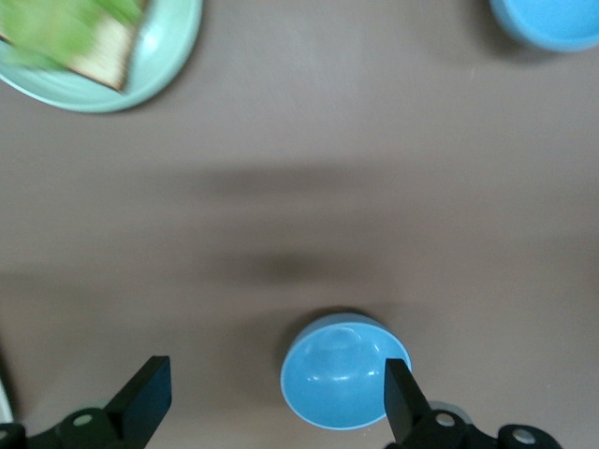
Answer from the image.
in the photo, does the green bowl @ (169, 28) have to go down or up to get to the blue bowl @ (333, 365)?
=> Down.
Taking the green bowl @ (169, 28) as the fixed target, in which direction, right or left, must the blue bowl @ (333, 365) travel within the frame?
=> Left.
